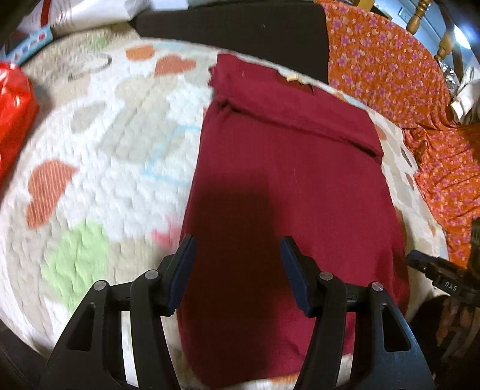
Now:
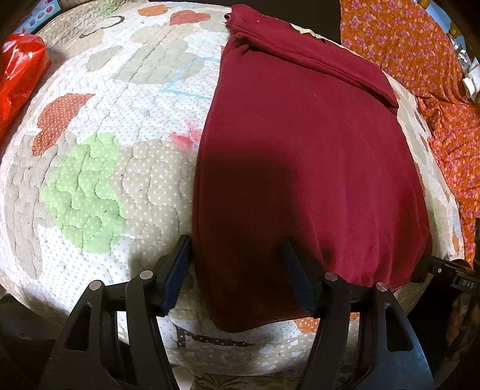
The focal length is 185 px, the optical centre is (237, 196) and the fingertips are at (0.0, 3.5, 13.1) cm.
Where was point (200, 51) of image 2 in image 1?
[182, 117]
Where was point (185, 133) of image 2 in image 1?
[166, 230]
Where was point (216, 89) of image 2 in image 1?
[195, 172]
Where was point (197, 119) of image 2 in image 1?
[177, 213]
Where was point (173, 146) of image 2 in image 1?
[155, 245]
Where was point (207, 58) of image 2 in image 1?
[188, 126]
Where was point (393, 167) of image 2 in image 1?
[373, 231]
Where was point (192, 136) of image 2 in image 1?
[172, 234]
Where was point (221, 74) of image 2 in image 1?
[200, 151]
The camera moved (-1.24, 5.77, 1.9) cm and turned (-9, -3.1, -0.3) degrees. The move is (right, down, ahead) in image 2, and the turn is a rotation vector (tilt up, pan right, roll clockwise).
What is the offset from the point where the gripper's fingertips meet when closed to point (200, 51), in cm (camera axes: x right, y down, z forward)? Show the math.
In image 1: (182, 117)
Lens distortion: too large to triangulate
Depth by eye ≈ 19.9 cm
Right of the camera ≈ -5.2 cm
Down from the camera ≈ -20.6 cm
Offset = (right, down, depth) - fingertips = (-5.2, -20.6, 19.9) - (0.0, 3.5, 13.1) = (-5.2, -24.1, 6.8) cm
Between the fingers? no
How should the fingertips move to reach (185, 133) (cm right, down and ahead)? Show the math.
In image 1: (166, 230)
Lens distortion: too large to triangulate
Depth by eye ≈ 14.3 cm
Right of the camera ≈ -4.3 cm
Down from the camera ≈ -5.3 cm
Offset = (right, down, depth) - fingertips = (-4.3, -5.3, 14.3) - (0.0, 3.5, 13.1) = (-4.3, -8.8, 1.2) cm
Between the fingers? no
